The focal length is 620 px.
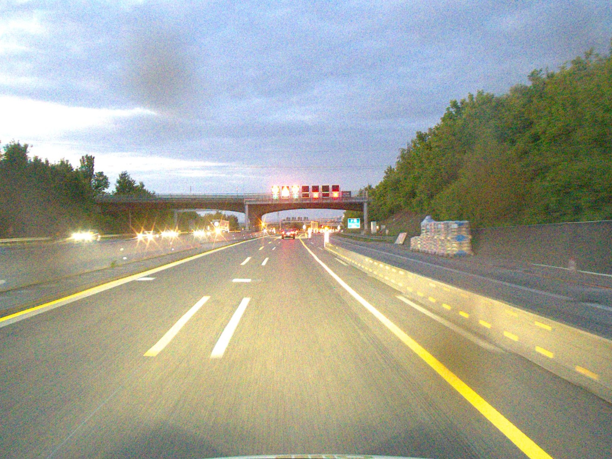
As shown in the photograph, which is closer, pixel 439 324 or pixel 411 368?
pixel 411 368

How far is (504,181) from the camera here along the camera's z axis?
33.2 meters

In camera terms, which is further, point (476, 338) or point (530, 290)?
point (530, 290)

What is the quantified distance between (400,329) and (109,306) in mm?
5755

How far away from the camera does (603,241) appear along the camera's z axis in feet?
66.0

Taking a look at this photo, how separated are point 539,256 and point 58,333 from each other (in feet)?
66.8

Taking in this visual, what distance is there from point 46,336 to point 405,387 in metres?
5.23

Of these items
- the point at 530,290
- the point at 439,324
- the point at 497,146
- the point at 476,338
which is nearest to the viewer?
the point at 476,338

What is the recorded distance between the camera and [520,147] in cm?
4245

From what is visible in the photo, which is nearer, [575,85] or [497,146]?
[497,146]

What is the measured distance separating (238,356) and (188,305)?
16.4ft

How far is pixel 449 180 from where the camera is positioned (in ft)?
174

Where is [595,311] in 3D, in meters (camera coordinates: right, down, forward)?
(5.41, 1.46, 11.70)

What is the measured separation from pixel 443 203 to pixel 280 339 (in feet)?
126

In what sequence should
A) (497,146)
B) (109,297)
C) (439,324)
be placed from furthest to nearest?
(497,146) > (109,297) > (439,324)

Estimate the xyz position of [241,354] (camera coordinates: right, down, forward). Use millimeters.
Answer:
(-793, 1456, 7580)

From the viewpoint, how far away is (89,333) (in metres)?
8.81

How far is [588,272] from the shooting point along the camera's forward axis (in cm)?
2013

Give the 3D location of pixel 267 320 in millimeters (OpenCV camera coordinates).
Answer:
(-646, 1452, 10354)

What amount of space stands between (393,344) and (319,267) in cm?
1590

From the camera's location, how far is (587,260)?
20817mm

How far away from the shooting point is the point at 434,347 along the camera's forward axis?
317 inches

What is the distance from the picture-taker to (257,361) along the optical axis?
23.4 ft
